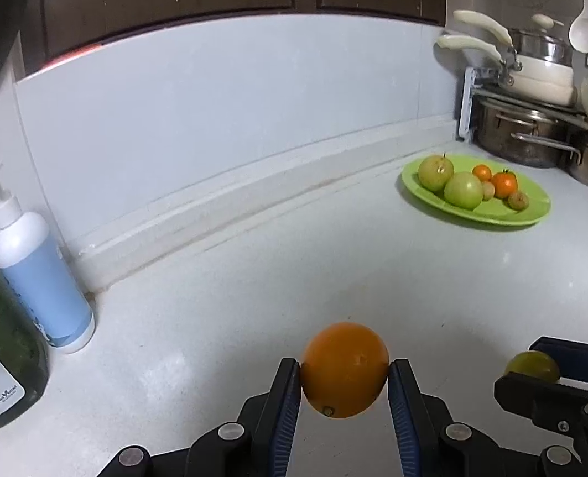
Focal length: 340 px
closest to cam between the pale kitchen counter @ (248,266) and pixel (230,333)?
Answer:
Pixel (230,333), by the look of it.
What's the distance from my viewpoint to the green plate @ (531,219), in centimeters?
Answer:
The camera is 34.8 cm from the green plate @ (531,219).
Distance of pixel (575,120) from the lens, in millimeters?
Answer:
I'd say 419 mm.
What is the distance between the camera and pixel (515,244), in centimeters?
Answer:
33.6 cm.
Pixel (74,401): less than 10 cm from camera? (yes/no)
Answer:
No.
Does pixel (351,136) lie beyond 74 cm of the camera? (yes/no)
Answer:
No.
